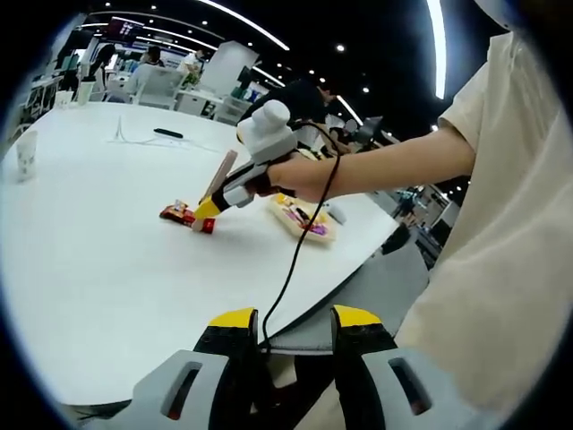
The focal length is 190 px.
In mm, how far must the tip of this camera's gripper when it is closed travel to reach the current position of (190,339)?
134

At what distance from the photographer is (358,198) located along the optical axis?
1364mm

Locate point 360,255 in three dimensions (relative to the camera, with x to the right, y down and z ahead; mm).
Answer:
(216, 111, 557)

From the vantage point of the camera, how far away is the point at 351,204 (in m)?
1.038

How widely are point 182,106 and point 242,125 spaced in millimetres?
2810

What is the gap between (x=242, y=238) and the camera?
0.340m

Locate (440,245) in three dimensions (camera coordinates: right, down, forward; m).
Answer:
(2.688, 0.462, 2.597)

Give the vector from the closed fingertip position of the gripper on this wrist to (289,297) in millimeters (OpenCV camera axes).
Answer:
(1, 73, 160)

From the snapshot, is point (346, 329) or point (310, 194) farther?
point (310, 194)

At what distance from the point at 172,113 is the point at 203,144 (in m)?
0.479

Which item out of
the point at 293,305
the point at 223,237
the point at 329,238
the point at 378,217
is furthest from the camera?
the point at 378,217

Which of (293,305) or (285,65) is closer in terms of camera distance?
(293,305)

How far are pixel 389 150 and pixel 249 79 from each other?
13.437 feet

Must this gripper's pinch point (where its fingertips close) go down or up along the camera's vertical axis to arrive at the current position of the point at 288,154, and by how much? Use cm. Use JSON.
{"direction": "up", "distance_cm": 14.2}

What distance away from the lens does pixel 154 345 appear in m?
0.122

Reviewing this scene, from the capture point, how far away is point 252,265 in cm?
29.9

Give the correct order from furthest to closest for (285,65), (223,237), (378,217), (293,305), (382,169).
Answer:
(285,65) → (378,217) → (223,237) → (293,305) → (382,169)

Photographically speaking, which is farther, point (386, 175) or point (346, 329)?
point (386, 175)

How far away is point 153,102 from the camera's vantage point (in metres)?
1.233

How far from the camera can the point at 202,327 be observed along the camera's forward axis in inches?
6.84

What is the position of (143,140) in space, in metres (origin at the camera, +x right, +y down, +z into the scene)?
(-0.445, -0.241, 0.407)

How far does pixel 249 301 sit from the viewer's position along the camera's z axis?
0.240 m

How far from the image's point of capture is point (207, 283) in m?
0.226

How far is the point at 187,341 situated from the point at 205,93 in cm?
385.2

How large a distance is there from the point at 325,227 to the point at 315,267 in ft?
0.580

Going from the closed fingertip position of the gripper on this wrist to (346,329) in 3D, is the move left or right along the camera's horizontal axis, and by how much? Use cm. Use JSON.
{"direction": "right", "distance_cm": 3.0}

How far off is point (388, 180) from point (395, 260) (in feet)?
1.037
